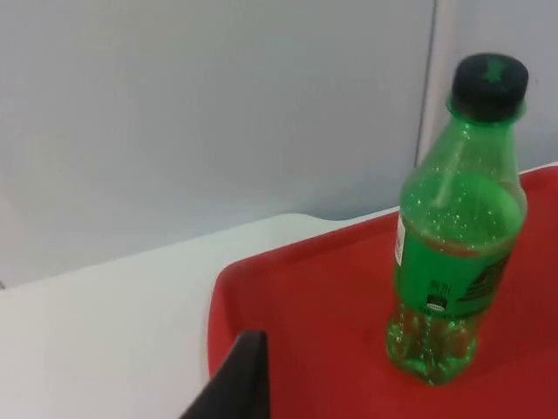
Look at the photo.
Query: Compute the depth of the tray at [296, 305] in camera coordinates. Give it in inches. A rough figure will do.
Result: 17 inches
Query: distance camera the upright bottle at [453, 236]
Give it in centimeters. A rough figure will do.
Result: 26 centimeters
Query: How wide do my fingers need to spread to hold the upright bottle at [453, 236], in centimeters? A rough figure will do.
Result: 6 centimeters
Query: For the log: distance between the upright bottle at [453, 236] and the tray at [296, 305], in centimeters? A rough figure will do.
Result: 19 centimeters
